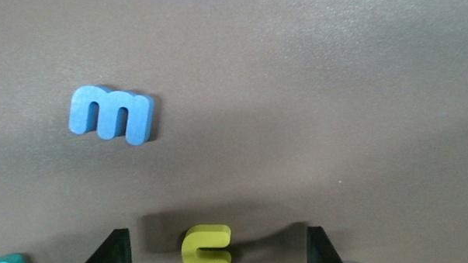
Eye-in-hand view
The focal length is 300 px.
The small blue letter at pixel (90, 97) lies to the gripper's left.
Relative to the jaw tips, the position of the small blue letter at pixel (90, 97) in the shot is higher.
